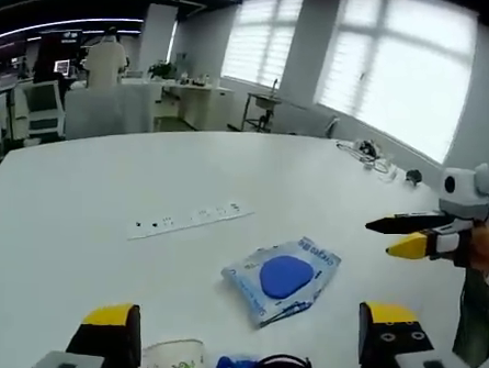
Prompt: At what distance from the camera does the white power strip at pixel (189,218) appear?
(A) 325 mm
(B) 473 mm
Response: (B) 473 mm

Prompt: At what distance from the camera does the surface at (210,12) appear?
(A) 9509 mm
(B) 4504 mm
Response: (B) 4504 mm

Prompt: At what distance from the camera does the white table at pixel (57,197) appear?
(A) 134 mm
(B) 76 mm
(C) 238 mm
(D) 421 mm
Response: (D) 421 mm

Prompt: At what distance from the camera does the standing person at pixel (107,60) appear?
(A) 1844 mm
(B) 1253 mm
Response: (A) 1844 mm

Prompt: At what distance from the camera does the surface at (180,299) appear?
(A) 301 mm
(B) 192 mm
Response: (A) 301 mm

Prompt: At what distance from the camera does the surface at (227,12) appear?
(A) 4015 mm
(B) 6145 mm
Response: (A) 4015 mm

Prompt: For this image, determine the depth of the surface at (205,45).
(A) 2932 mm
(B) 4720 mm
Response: (B) 4720 mm

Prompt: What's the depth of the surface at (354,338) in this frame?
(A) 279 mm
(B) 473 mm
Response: (A) 279 mm

